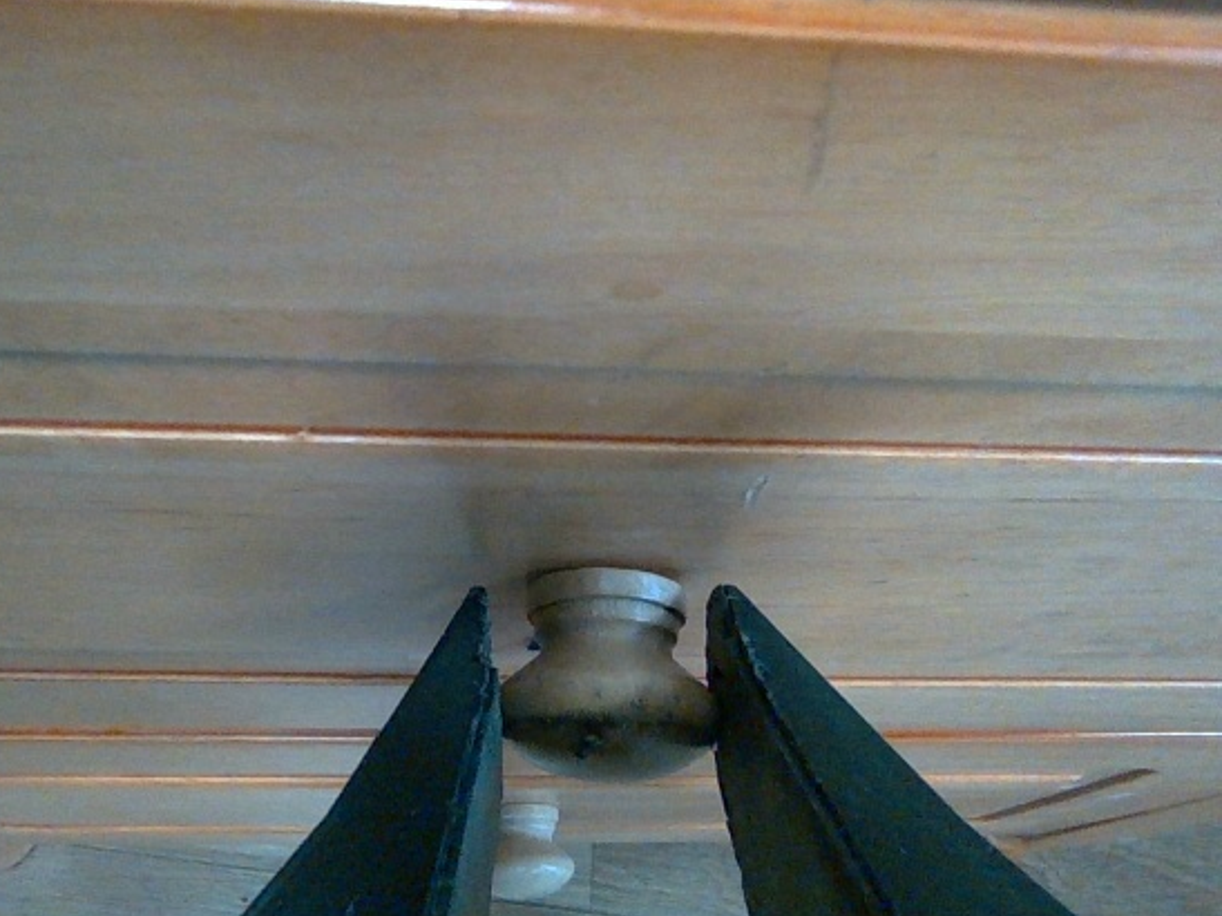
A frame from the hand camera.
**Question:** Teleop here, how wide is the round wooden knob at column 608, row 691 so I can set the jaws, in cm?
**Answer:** 1.7cm.

